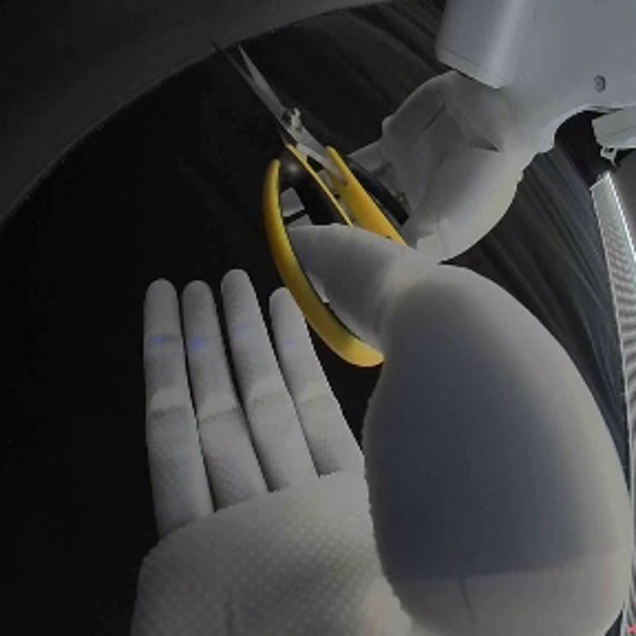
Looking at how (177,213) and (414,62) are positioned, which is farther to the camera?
(414,62)

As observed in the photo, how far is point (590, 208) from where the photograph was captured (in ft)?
5.013

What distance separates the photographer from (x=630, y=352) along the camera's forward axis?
3.310 ft

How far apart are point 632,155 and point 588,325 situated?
1.677 m

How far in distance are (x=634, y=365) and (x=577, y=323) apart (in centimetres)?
60.2

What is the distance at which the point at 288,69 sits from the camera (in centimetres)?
68.7

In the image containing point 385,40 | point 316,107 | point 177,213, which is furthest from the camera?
point 385,40

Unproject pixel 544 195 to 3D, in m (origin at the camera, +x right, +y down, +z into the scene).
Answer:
(1.091, -0.511, 1.133)

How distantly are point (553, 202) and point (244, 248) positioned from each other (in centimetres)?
153.1

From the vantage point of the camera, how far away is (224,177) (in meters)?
0.531

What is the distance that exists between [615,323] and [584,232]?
19.22 inches

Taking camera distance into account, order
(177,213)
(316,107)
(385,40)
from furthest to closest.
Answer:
1. (385,40)
2. (316,107)
3. (177,213)

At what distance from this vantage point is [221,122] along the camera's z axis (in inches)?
22.40

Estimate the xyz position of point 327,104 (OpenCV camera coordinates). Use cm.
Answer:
(1.0, -43.3, 68.8)

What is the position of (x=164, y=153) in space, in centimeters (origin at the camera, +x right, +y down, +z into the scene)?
(-29.9, -24.6, 50.6)

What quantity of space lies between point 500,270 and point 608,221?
177.7 centimetres

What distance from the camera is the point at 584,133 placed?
156.9 cm

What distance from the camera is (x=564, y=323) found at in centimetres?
87.0

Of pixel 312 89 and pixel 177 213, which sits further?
pixel 312 89

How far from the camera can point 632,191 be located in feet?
4.213

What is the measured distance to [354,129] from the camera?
2.273 ft

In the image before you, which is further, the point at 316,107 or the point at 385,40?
the point at 385,40

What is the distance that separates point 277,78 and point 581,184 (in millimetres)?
2357
